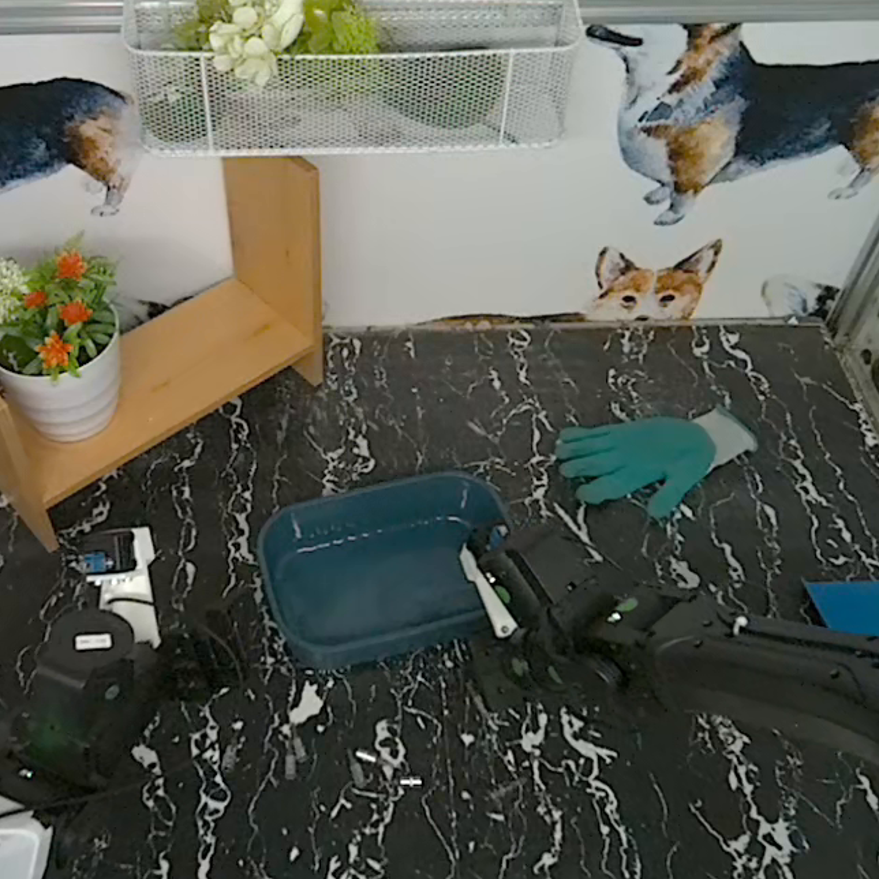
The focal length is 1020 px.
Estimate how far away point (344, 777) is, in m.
0.894
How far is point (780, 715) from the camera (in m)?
0.579
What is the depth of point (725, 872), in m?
0.842
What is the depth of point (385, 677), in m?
0.955
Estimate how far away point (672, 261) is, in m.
1.223
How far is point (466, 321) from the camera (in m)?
1.277
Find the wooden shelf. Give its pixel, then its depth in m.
(197, 351), 1.162 m
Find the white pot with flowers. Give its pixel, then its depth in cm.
(49, 326), 94.4 cm
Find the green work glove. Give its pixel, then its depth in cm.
(672, 459), 110.1 cm
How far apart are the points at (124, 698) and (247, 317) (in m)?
0.575
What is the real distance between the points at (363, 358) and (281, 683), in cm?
42.7
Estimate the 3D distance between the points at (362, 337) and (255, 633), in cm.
41.8
